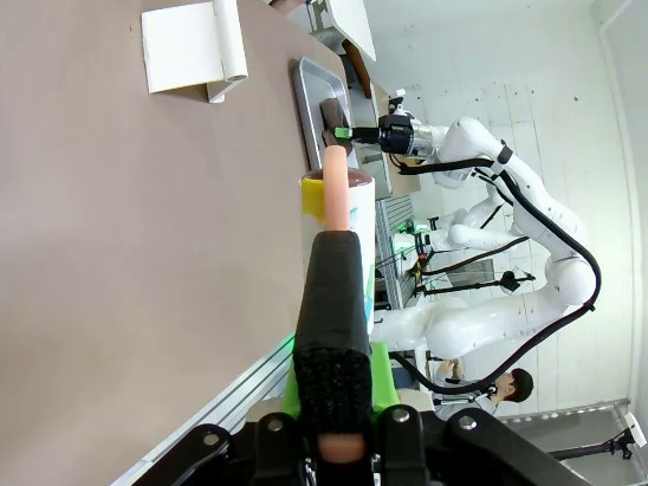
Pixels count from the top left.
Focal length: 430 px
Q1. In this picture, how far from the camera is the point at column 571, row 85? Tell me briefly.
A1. 3.26m, roughly.

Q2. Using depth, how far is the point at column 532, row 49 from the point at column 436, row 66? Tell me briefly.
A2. Around 0.95m, point to point.

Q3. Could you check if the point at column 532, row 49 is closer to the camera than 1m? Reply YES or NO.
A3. NO

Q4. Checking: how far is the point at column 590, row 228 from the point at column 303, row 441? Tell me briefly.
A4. It comes to 4.09m.

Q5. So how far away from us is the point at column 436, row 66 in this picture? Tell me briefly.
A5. Depth: 3.83m.

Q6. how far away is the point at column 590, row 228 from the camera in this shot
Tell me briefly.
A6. Maybe 3.38m.

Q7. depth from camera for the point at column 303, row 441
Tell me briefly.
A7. Maybe 0.10m.

